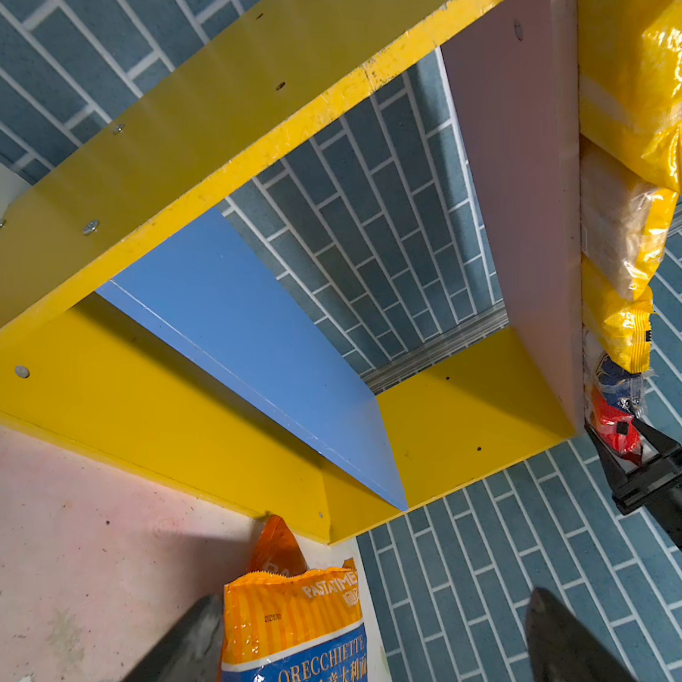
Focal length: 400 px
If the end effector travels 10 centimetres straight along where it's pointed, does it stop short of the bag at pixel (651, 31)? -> Yes.
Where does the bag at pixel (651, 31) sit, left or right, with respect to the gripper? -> right
